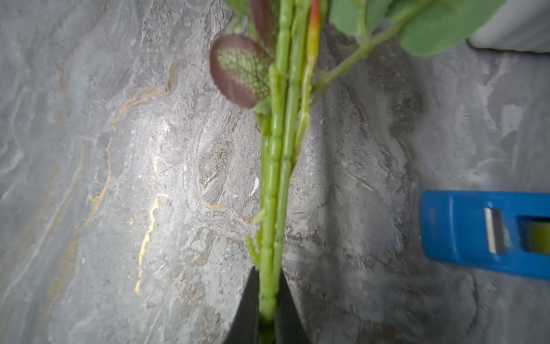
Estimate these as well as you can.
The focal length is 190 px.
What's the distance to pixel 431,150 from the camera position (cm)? Approx. 17 centimetres.
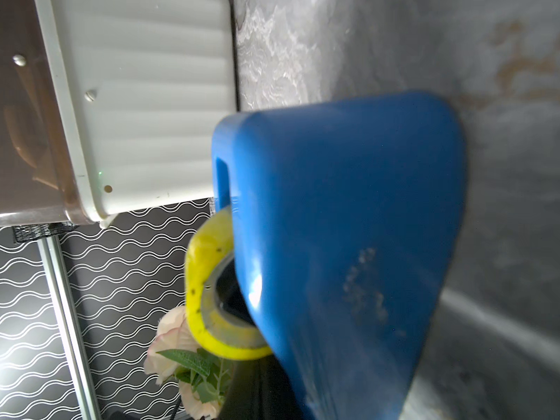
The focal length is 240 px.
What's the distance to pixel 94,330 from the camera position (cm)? Approx. 63 centimetres.
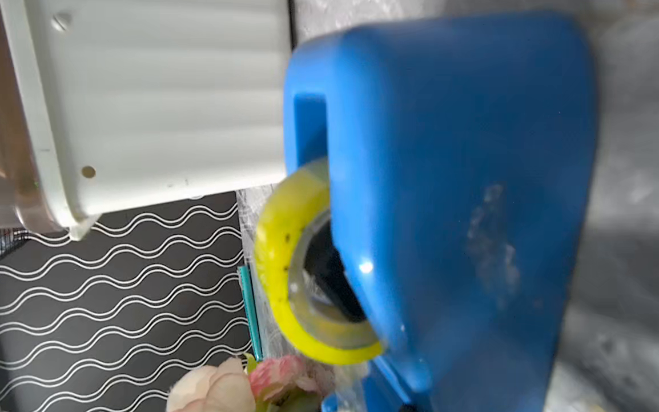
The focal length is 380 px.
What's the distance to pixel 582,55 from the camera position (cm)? Approx. 7 centimetres.
